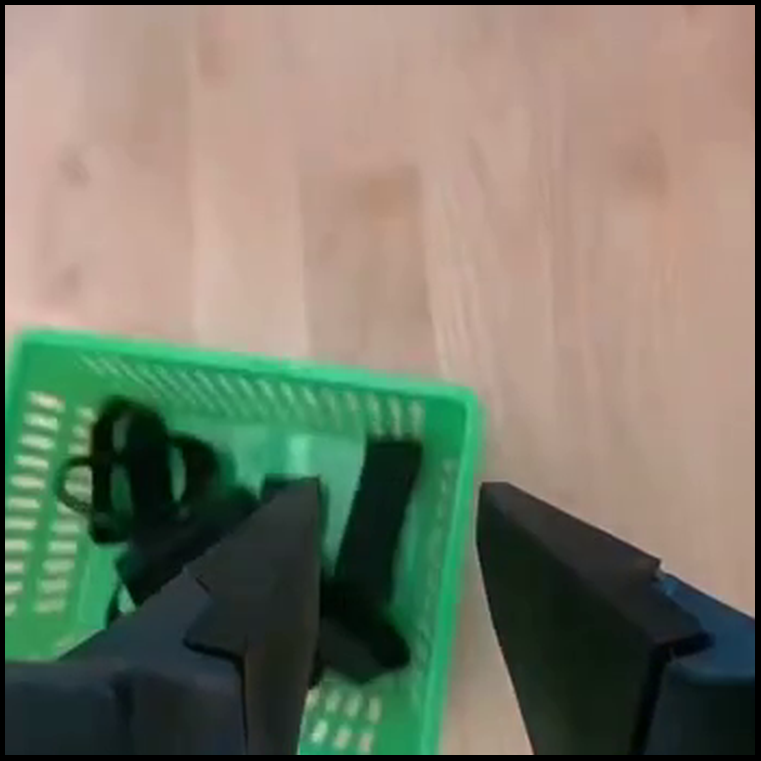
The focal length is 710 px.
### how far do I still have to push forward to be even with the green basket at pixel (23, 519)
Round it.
I'd say 11 cm.

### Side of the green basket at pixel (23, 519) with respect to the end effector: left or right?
From what I can see, left.

